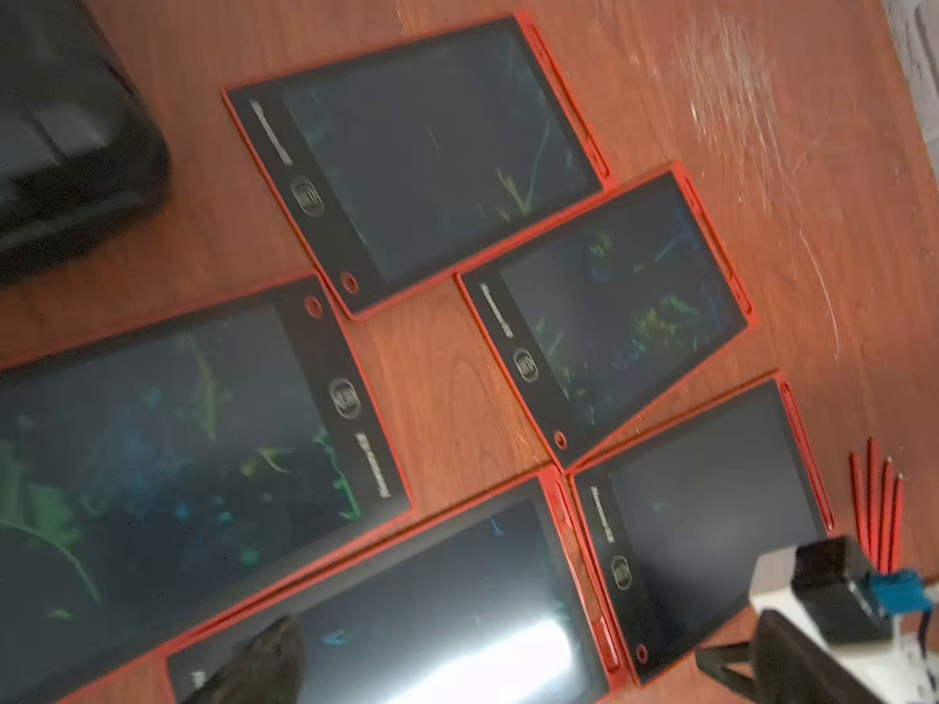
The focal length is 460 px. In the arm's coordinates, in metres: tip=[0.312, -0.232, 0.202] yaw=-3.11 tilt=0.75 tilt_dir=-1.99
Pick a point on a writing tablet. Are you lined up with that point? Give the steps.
Writing tablet: at (612, 301)
Going straight down, the gripper lands at: (413, 518)
Gap right in the image ≈ 0.135 m
Gap up in the image ≈ 0.138 m
Image right, in the arm's axes = (cos(yaw), sin(yaw)) = (cos(-3.11), sin(-3.11)) = (-1.000, -0.032)
Image up, in the arm's axes = (-sin(yaw), cos(yaw)) = (0.032, -1.000)
Move = gap right × image right + gap up × image up = 0.135 × (-1.000, -0.032) + 0.138 × (0.032, -1.000) = (-0.131, -0.142) m
Target = tip + move = (0.312, -0.232) + (-0.131, -0.142) = (0.181, -0.374) m
Length of the move = √((-0.131)² + (-0.142)²) = 0.193 m
Lined up (within 0.02 m)? 0.193 ≥ 0.02, so no
